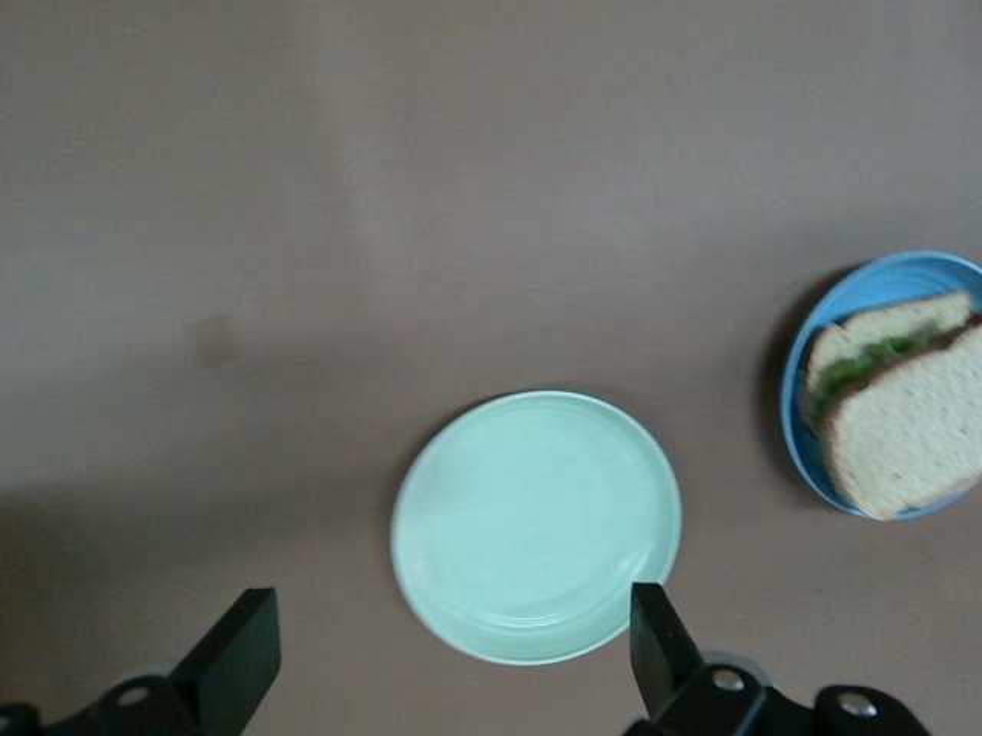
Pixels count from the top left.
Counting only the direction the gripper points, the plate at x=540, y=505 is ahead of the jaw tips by 25.0 cm.
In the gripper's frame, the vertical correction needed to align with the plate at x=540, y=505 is 5.2 cm down.
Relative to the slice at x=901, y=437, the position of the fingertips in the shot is lower.
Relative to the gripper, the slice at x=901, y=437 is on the right.
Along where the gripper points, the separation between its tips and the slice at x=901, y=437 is 23.9 cm.
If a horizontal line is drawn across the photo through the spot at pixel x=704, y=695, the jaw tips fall above it.
